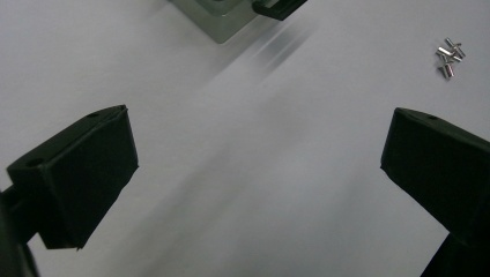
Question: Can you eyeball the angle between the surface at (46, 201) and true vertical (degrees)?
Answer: 53 degrees.

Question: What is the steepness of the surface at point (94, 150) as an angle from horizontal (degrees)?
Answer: 80 degrees.

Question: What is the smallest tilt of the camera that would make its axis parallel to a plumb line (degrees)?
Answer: 15 degrees.

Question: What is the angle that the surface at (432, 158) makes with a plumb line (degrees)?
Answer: 2 degrees.

